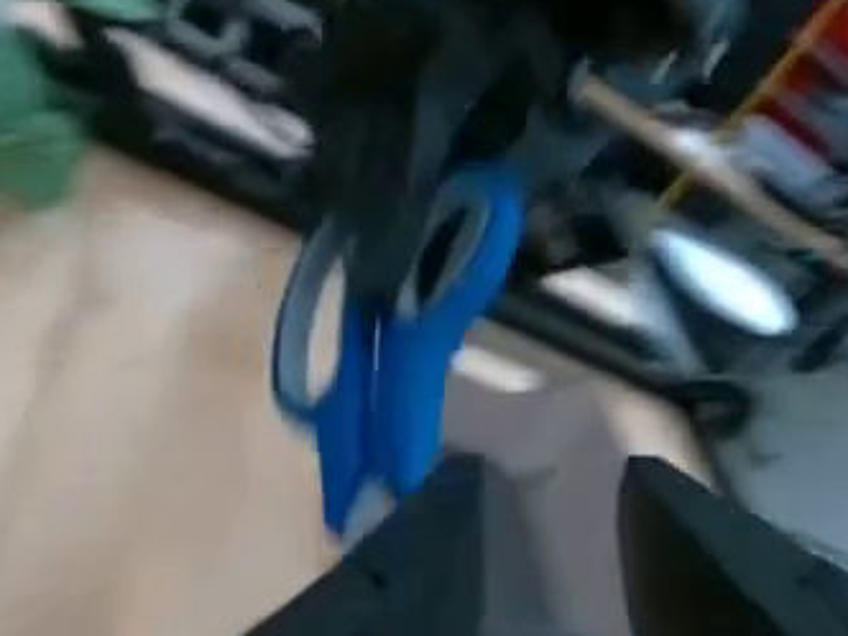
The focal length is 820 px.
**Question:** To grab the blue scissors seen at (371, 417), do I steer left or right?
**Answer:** Left.

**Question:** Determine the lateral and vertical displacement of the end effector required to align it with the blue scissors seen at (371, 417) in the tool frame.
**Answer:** Left 36 mm and down 36 mm.

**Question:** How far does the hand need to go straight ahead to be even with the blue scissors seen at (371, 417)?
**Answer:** 94 mm.

